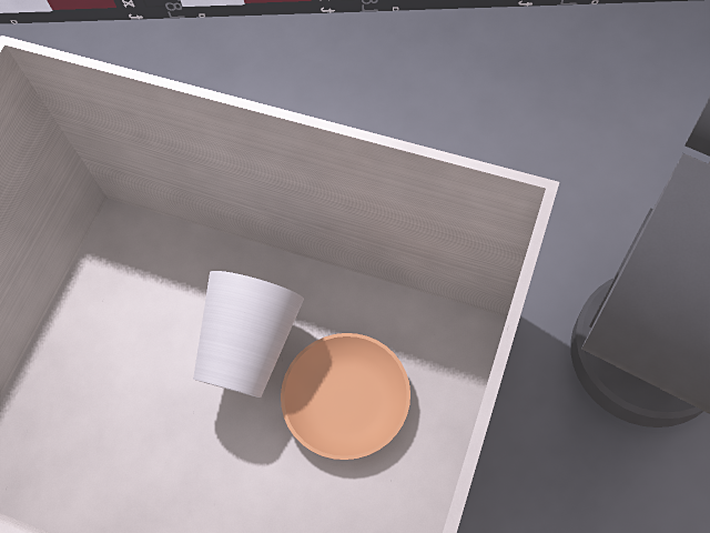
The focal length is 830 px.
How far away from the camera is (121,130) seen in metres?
0.641

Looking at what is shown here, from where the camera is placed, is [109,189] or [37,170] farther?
[109,189]

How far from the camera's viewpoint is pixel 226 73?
0.837 m

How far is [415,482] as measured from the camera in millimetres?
651

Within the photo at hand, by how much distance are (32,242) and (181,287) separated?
129mm

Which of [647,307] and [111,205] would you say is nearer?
[647,307]

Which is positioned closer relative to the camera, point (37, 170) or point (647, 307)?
point (647, 307)

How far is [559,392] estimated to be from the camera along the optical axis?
2.222 ft

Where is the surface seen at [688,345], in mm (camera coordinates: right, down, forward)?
(127, 30, 317)

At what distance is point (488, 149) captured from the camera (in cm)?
77.9

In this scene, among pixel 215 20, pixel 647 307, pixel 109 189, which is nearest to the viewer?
pixel 647 307

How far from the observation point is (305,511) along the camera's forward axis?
64.7cm

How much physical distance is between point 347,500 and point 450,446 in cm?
9.2

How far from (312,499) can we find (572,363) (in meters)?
0.238

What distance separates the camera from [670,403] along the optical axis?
63.3 cm

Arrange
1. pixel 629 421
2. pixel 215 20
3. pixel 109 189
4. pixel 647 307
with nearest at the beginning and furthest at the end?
1. pixel 647 307
2. pixel 629 421
3. pixel 109 189
4. pixel 215 20

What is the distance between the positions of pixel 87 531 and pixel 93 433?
0.078 meters

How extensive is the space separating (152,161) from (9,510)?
30.1cm

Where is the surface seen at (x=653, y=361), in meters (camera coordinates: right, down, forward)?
(0.119, 0.038, 0.331)

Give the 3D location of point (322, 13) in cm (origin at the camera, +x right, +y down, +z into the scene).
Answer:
(-3.4, -26.2, 86.2)

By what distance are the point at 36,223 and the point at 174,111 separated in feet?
0.596

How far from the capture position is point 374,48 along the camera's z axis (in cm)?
83.8

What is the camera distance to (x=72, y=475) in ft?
2.201
